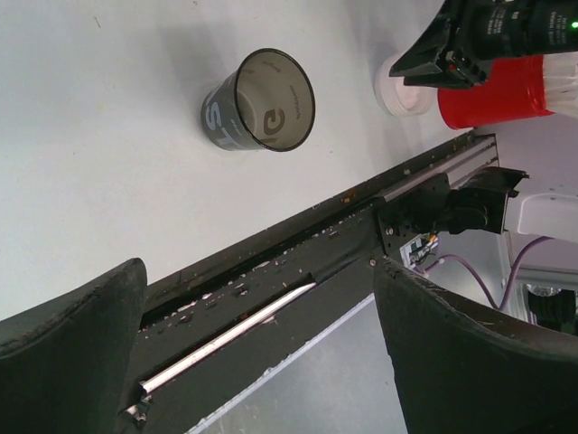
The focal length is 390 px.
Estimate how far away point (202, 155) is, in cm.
39.8
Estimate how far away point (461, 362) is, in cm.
8.3
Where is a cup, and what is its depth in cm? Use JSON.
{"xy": [256, 113], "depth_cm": 41.3}
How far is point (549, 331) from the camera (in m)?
0.078
